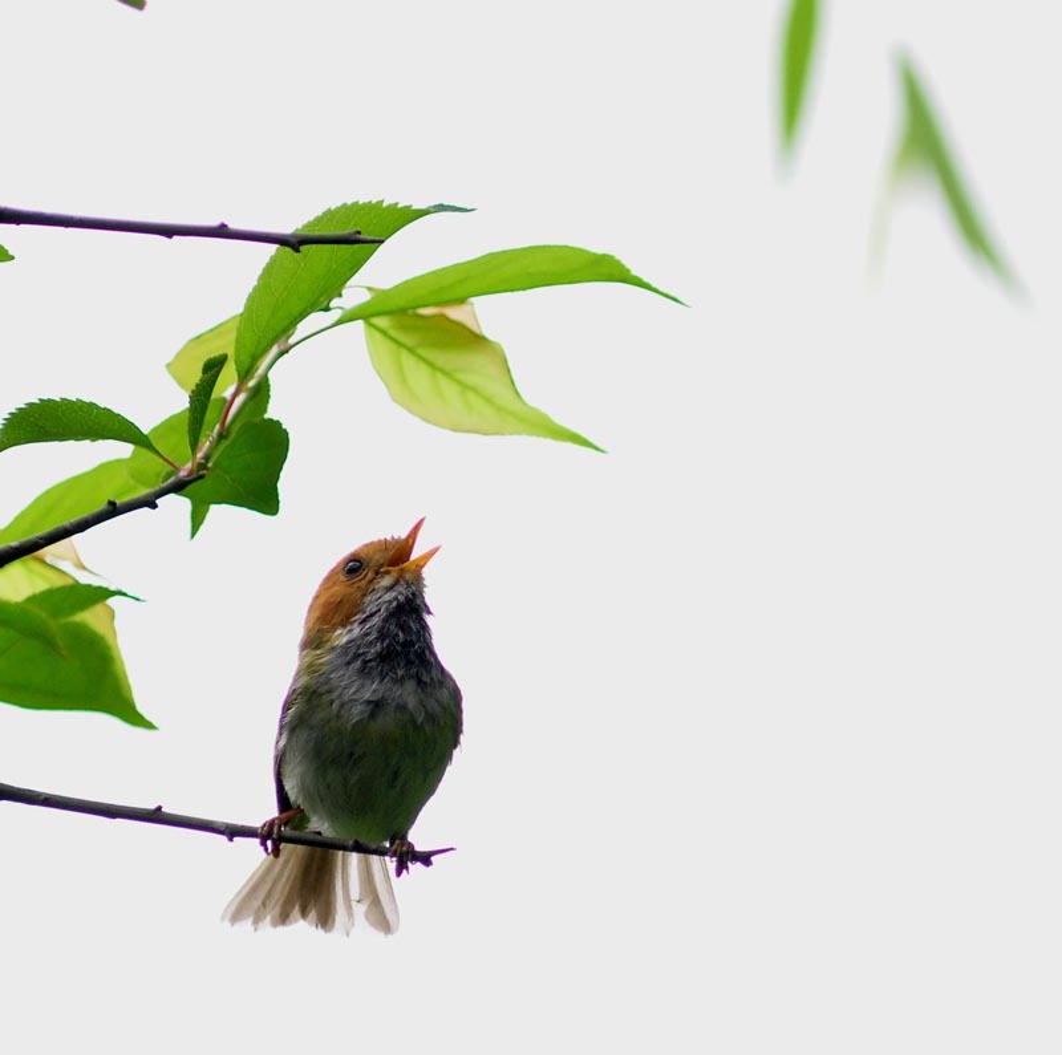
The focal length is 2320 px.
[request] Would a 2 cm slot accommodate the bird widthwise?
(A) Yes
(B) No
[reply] (B) No
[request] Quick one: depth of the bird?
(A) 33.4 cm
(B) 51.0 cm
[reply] (B) 51.0 cm
